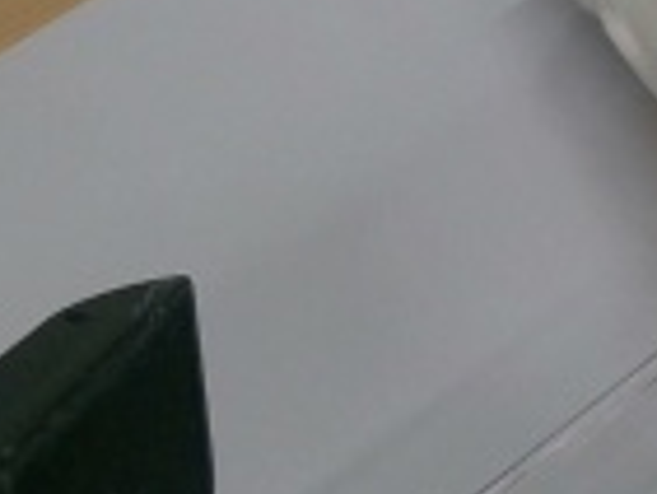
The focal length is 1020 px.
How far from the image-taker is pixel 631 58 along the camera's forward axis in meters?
0.231

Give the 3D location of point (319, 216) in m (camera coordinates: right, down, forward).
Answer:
(-0.001, -0.008, 0.275)

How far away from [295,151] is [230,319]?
0.176 feet

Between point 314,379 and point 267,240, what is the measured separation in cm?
4.5

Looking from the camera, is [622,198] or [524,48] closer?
[622,198]

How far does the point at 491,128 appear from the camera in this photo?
0.901 ft

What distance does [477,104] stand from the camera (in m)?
0.281

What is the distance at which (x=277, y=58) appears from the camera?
313 mm

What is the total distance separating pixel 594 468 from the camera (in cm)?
21.4

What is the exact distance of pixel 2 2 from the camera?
0.398m

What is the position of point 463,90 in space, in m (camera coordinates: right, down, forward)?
(0.039, -0.044, 0.285)

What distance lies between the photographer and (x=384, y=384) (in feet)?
0.795

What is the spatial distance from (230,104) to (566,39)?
3.92 inches

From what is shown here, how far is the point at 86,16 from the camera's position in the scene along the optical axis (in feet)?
1.141

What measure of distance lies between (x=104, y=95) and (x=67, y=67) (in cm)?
2.0

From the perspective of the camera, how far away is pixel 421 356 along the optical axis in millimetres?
243

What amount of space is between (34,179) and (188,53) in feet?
0.190

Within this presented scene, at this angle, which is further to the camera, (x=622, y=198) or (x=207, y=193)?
(x=207, y=193)

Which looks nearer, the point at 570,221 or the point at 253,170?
the point at 570,221

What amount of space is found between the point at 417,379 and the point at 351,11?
12.8 centimetres

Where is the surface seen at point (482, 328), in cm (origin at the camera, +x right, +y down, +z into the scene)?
(3.7, 2.0, 24.2)
